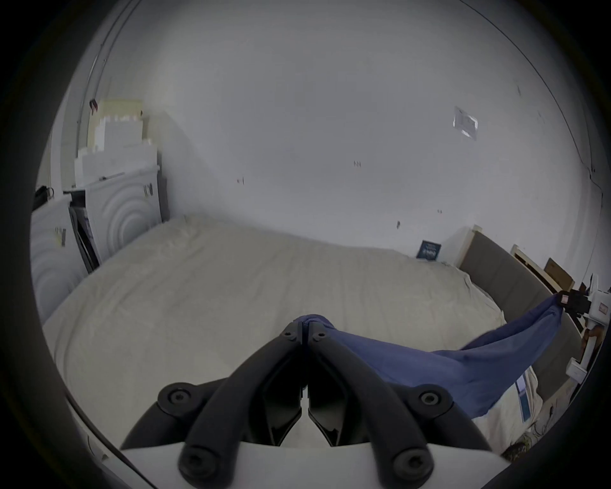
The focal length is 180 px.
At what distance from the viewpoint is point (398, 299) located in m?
0.648

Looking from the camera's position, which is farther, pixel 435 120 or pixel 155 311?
pixel 435 120

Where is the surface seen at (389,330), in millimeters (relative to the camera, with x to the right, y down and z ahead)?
(272, 279, 502)

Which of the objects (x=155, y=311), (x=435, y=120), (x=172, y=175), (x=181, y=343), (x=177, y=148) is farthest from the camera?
(x=172, y=175)

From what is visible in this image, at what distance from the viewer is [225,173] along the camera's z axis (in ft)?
3.156

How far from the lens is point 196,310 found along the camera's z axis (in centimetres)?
44.8

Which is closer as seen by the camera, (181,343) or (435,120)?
(181,343)

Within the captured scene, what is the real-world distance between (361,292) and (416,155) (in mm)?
821

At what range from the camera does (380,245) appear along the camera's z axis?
107.4cm

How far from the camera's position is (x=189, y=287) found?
0.518 m

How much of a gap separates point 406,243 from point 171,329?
125.0cm

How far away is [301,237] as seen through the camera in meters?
1.040

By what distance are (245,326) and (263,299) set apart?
0.119 meters

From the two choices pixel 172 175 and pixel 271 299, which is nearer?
pixel 271 299

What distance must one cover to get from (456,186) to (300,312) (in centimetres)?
118.6

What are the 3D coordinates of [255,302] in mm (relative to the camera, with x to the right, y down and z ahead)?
(-158, 181, 531)

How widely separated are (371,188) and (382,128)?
35.1 centimetres

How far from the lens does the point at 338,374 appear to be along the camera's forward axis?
2.40 inches

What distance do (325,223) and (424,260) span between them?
702mm

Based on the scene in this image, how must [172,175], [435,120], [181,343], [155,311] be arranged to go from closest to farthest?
[181,343]
[155,311]
[435,120]
[172,175]

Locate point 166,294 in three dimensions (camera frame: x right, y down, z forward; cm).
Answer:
(-45.8, 16.4, 46.0)

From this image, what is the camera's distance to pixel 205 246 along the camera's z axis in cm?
75.3

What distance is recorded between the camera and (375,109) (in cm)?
73.5
